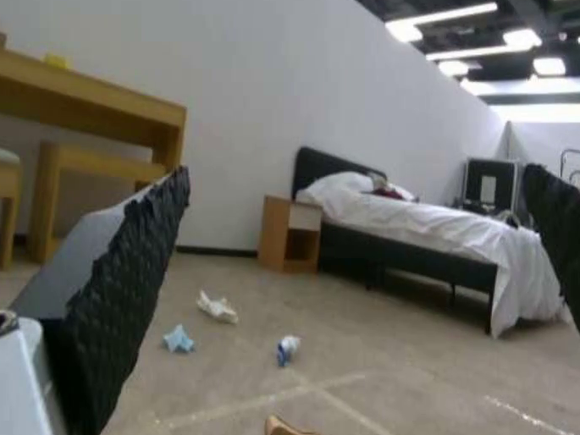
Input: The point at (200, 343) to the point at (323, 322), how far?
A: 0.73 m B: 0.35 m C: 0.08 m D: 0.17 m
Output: A
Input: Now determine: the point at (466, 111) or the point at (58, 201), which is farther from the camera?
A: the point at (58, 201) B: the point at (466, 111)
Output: B
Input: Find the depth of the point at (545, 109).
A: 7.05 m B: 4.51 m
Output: A
